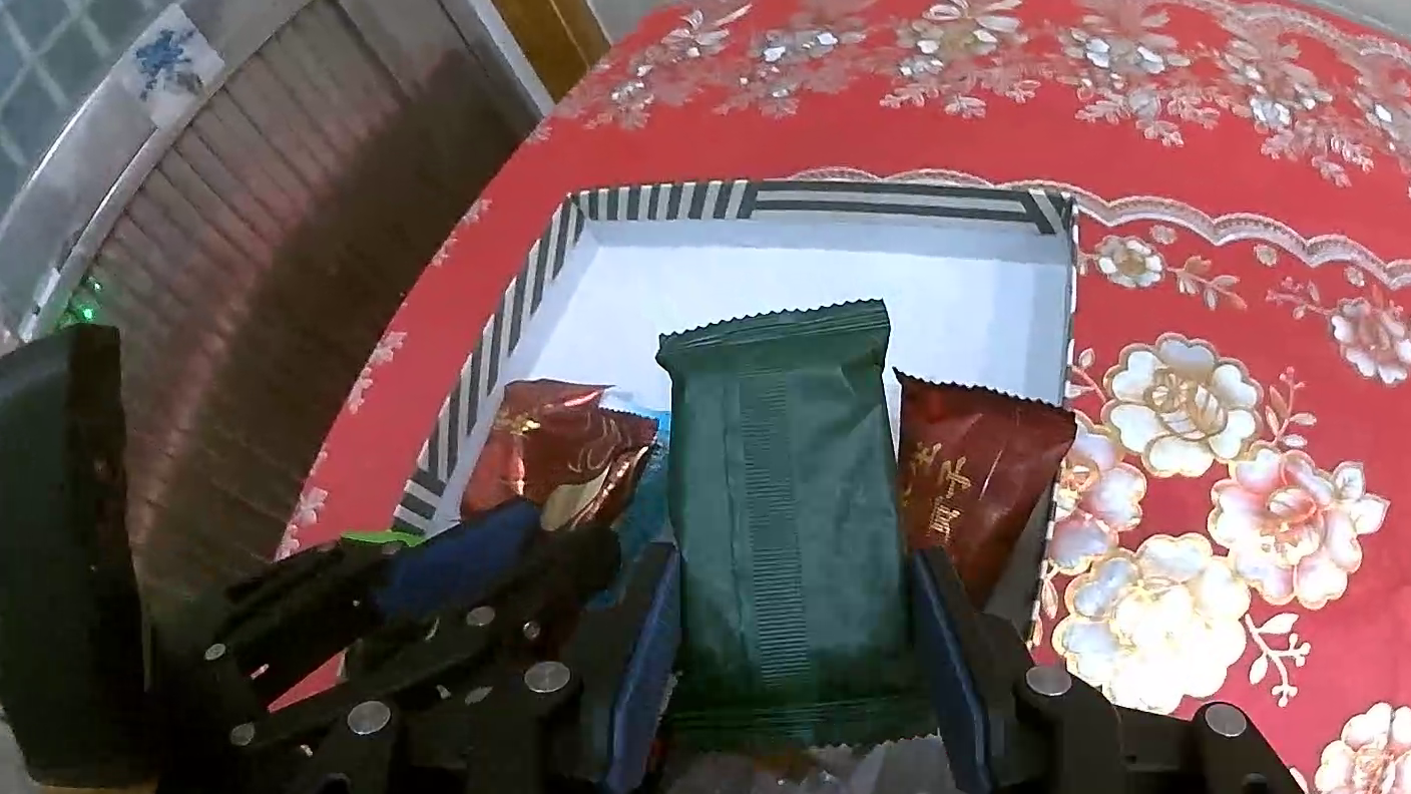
The distance between the lens and the dark green packet @ <782, 460> is 122 millimeters.
Side to side, the width of the dark green packet @ <782, 460> is about 43 millimeters.
Along the camera's viewing axis, the red-brown packet @ <559, 451> is 210 millimeters out.
